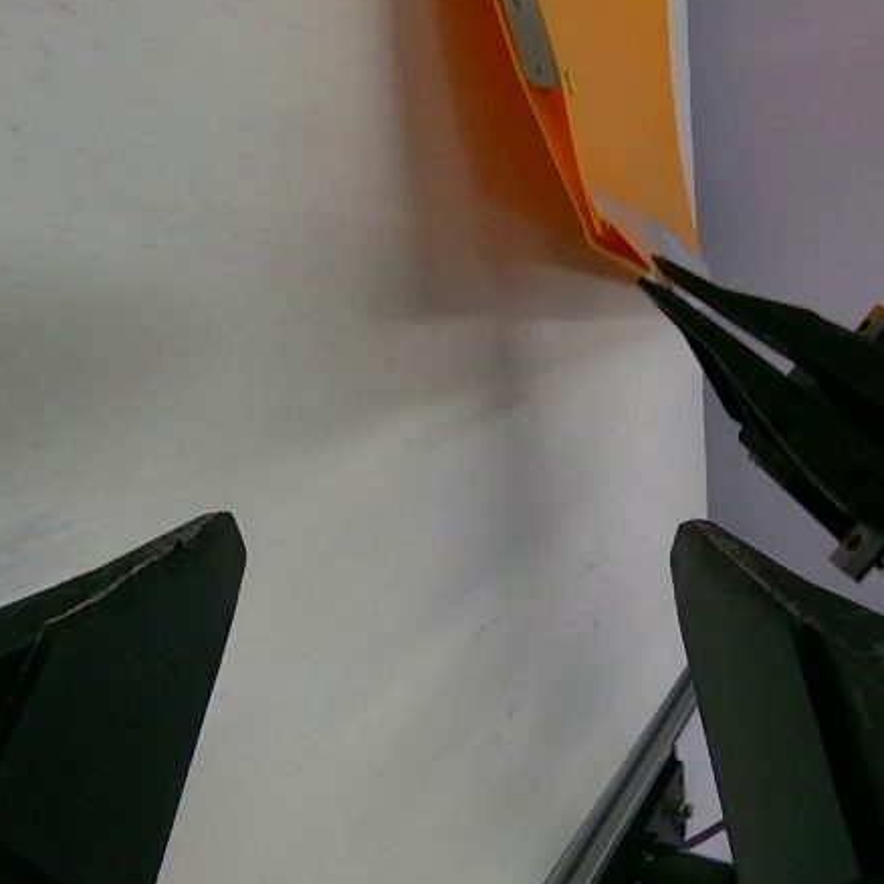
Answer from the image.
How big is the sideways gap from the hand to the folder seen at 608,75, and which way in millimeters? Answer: 69 mm right
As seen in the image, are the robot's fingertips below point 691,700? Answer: No
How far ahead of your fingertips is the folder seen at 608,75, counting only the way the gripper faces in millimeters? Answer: Around 328 mm
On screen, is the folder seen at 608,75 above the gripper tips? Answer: Yes
